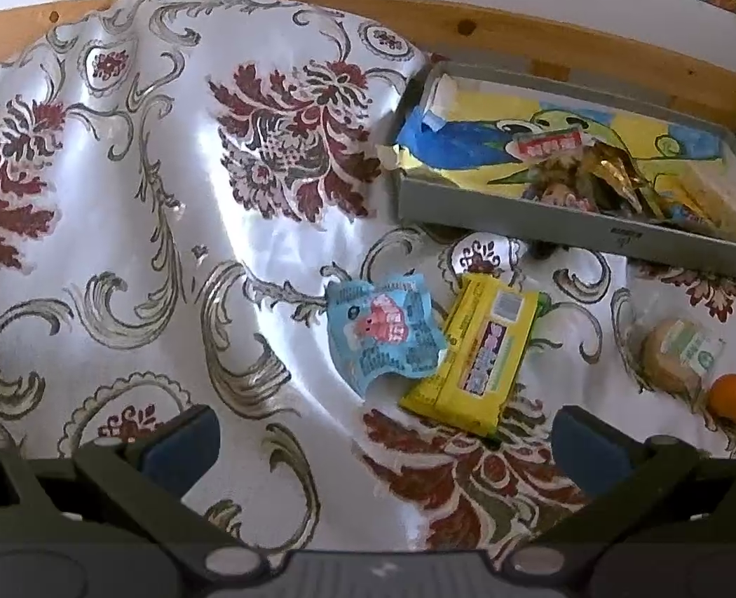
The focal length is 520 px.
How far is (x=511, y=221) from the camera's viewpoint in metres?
0.36

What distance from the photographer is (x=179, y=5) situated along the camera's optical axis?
412mm

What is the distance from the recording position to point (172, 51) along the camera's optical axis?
367 mm

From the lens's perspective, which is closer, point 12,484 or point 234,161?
point 12,484

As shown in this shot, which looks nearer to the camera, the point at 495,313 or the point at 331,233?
the point at 495,313

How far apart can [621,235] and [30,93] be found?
0.46m

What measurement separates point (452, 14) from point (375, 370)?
45.8cm

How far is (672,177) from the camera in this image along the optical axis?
442 millimetres

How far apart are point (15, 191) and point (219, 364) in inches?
7.39

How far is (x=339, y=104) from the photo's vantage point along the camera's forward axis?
16.32 inches

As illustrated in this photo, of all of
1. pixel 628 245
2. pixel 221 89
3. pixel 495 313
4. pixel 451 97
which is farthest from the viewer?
pixel 451 97

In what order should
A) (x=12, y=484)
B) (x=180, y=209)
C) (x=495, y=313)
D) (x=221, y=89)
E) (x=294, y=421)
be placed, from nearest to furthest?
(x=12, y=484) → (x=294, y=421) → (x=180, y=209) → (x=495, y=313) → (x=221, y=89)

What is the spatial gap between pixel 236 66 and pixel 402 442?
334 mm

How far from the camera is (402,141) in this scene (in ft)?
1.24

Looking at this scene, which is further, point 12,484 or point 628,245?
point 628,245

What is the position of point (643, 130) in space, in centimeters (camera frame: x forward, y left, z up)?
(49.5, -30.3, 18.6)

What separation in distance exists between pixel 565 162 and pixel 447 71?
201 millimetres

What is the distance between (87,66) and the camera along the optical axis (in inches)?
14.07

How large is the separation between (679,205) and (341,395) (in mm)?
310

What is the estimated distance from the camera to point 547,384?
299mm

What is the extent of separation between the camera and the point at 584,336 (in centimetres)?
31.3

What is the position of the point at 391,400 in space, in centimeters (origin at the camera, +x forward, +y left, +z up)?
(28.5, -1.3, -5.7)

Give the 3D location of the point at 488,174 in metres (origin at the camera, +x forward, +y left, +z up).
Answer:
(0.425, -0.102, 0.105)
